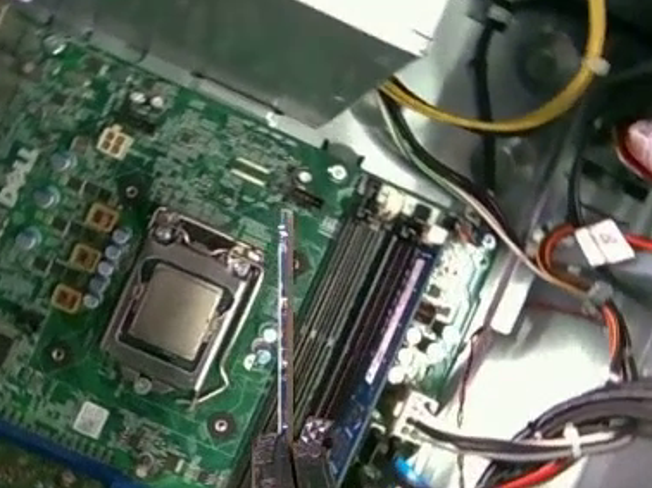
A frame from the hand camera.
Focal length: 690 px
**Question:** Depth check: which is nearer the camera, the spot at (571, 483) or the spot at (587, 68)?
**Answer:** The spot at (587, 68).

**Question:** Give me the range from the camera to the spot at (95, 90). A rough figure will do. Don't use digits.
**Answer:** Twenty-eight centimetres.

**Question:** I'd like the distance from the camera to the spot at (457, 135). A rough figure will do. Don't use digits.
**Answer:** Thirty-two centimetres.

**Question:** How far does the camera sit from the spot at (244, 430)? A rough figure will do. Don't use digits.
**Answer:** Thirty centimetres.

